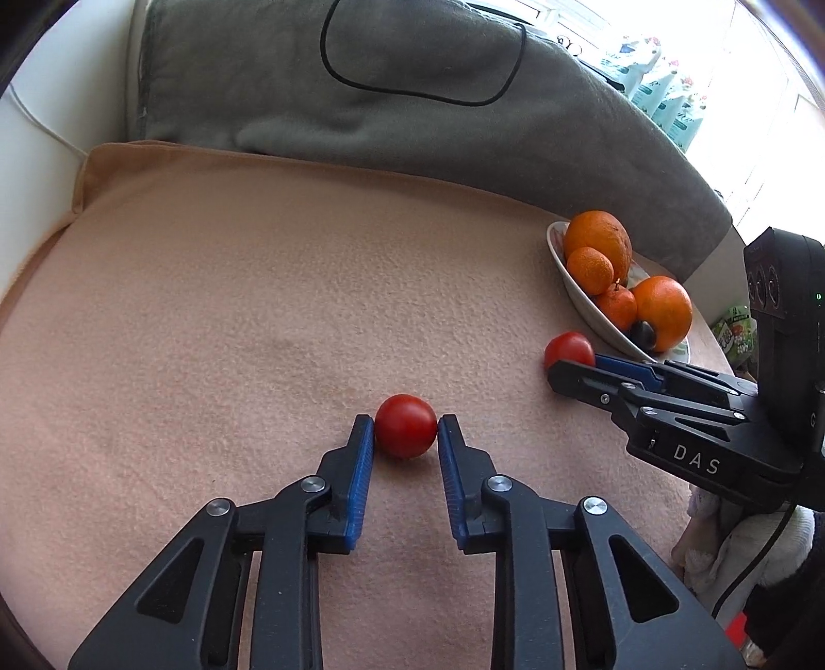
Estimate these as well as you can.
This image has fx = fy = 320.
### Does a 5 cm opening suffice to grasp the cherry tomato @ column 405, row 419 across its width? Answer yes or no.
Yes

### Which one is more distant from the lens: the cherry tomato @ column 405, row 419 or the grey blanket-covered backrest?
grey blanket-covered backrest

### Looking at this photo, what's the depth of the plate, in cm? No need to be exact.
20

